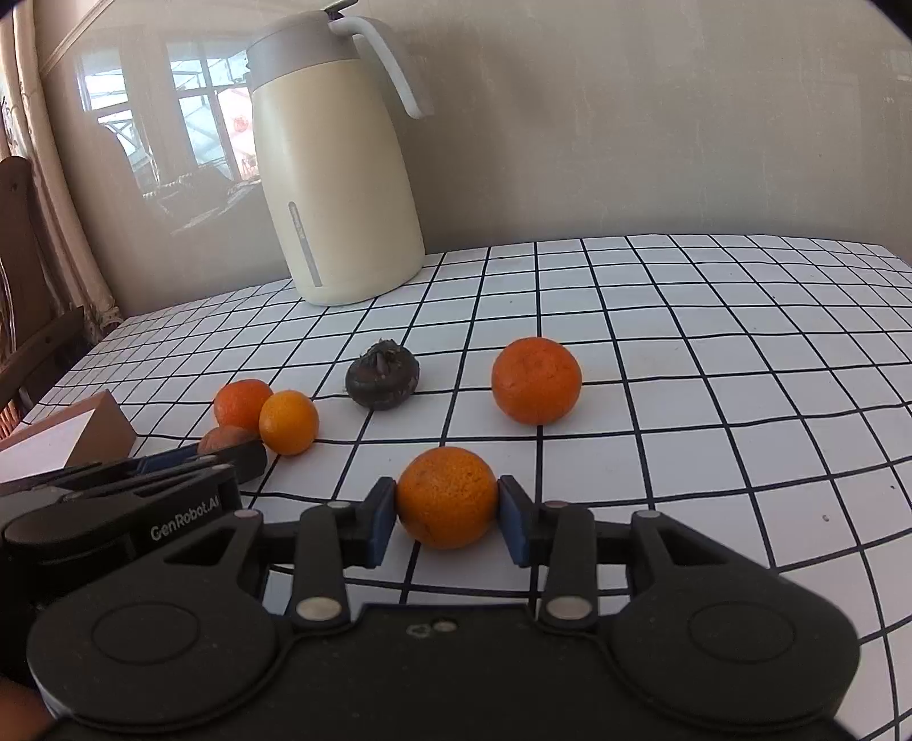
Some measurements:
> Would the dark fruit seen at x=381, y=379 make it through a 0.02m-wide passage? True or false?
False
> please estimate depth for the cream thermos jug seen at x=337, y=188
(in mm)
316
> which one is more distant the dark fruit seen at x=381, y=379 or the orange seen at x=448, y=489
dark fruit
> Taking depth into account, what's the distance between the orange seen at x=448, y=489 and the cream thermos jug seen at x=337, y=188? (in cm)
28.6
